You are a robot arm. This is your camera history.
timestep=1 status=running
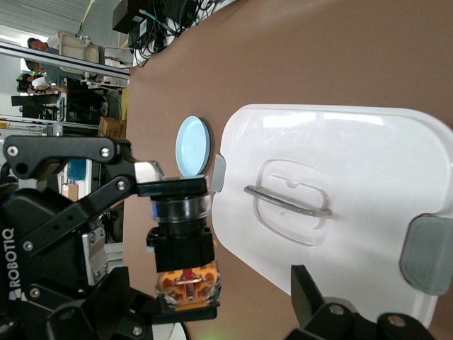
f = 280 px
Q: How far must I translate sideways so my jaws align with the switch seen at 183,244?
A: Left 1.3 cm
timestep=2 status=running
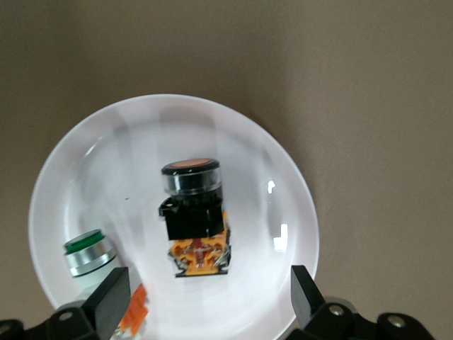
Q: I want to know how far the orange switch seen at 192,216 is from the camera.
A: Roughly 15.4 cm
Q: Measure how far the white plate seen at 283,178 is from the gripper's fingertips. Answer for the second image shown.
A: Roughly 7.2 cm
